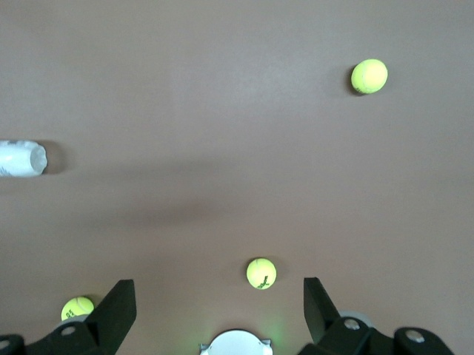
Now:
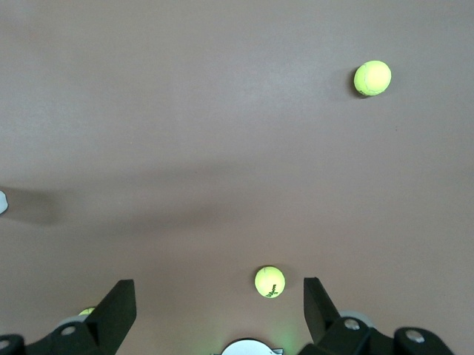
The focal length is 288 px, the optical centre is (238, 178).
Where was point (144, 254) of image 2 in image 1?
[135, 243]
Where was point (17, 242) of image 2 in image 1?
[3, 229]
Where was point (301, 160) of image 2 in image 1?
[297, 155]
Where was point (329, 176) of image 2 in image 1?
[323, 171]
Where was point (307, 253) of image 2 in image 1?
[299, 246]
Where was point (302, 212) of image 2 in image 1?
[295, 206]
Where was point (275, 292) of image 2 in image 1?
[267, 283]
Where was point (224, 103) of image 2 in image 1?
[222, 94]
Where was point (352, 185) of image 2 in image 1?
[344, 180]
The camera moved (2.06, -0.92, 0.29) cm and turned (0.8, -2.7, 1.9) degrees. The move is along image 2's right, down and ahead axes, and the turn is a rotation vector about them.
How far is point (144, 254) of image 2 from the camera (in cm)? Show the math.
Same point in image 1: (135, 243)
Lens distortion: small
Without the rotation = (135, 243) rotated by (-0.8, 2.7, -1.9) degrees = (152, 249)
Disparity in x = 152 - 144 = 8 px, too small to triangulate
Estimated depth ≈ 68.0 cm
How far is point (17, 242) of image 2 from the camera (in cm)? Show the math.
Same point in image 1: (3, 229)
Lens distortion: small
Without the rotation = (3, 229) rotated by (-0.8, 2.7, -1.9) degrees = (26, 239)
Disparity in x = 26 - 17 = 9 px, too small to triangulate
Estimated depth ≈ 67.9 cm
